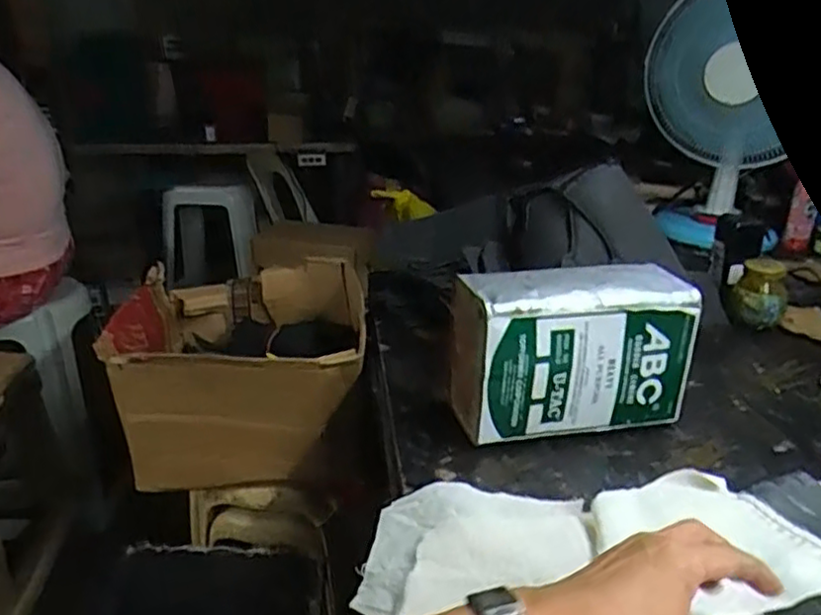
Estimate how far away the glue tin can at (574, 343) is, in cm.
70.9
